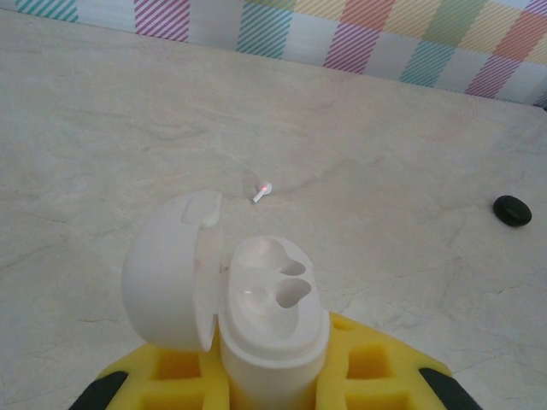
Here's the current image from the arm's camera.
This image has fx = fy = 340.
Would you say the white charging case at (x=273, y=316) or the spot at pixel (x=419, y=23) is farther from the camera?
The spot at pixel (x=419, y=23).

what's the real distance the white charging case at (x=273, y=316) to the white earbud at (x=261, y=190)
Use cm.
32.1 centimeters.

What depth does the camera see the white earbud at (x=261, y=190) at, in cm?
38.4 centimeters.

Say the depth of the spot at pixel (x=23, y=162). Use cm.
34.0 centimeters.

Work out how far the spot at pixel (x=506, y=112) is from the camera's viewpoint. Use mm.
720 millimeters.

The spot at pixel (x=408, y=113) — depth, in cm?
60.8 centimeters.

